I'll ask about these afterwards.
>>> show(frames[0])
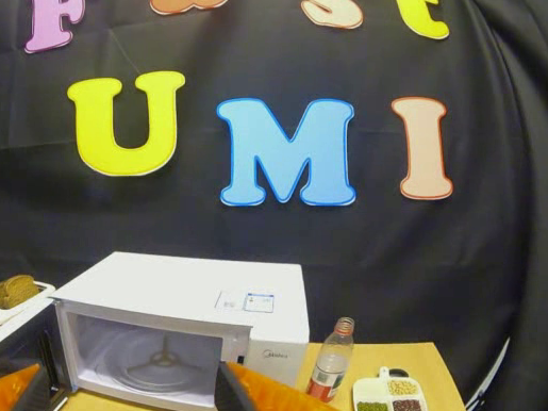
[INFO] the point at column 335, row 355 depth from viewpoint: 21.5 in.
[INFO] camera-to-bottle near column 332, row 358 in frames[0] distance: 21.6 in.
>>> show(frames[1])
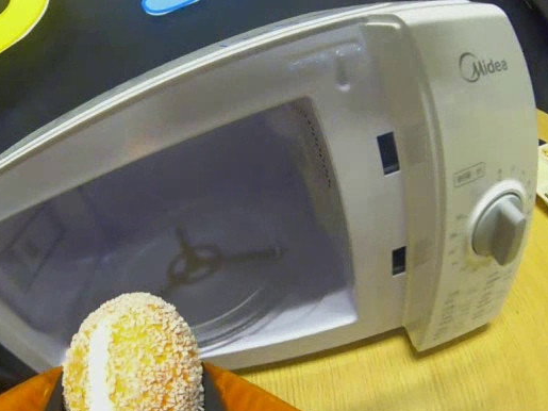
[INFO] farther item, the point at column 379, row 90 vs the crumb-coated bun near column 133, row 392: The point at column 379, row 90.
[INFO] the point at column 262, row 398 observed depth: 4.2 in.
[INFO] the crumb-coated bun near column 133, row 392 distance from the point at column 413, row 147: 6.7 in.
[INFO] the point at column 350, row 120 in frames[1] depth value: 6.0 in.
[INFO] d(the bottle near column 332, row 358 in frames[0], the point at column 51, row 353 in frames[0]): 19.0 in.
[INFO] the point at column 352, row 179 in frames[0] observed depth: 35.1 in.
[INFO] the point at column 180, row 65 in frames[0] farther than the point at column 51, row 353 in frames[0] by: 16.1 in.
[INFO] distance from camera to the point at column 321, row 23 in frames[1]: 4.8 in.
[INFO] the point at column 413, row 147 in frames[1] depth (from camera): 6.4 in.
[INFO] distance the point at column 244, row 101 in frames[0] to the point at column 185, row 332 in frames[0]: 25.7 in.
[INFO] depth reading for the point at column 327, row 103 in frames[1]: 5.7 in.
